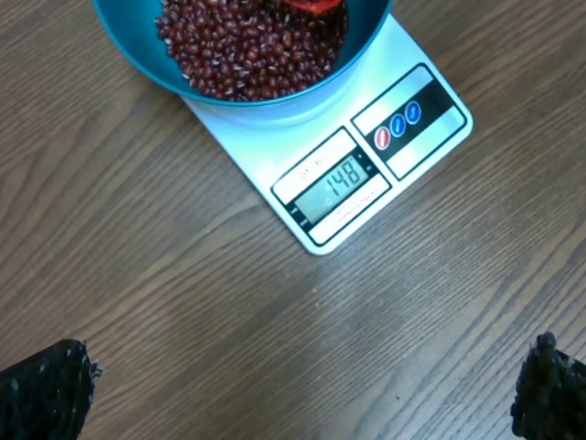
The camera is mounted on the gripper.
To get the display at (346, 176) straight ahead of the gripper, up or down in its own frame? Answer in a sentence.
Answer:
In the gripper's own frame, the vertical direction toward the display at (346, 176) is down.
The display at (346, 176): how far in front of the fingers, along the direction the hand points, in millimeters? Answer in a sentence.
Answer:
The remaining forward travel before the fingers are even with the display at (346, 176) is 223 millimeters.
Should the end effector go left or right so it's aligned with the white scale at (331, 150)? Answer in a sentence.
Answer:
In this image, the white scale at (331, 150) sits on the gripper's right.
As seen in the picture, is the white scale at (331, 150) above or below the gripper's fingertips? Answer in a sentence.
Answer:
The white scale at (331, 150) appears above the gripper's fingertips in the picture.
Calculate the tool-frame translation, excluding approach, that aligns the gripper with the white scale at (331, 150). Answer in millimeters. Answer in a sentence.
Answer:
In the tool frame, pointing the fingers straight at the white scale at (331, 150) calls for a shift of 13 millimeters right and 31 millimeters down.
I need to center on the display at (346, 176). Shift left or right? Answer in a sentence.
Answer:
The display at (346, 176) lies to the gripper's right.
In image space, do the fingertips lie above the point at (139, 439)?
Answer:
Yes.
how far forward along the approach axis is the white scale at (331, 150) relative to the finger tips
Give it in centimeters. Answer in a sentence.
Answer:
The approach depth from the fingertips to the white scale at (331, 150) is about 22.8 centimeters.
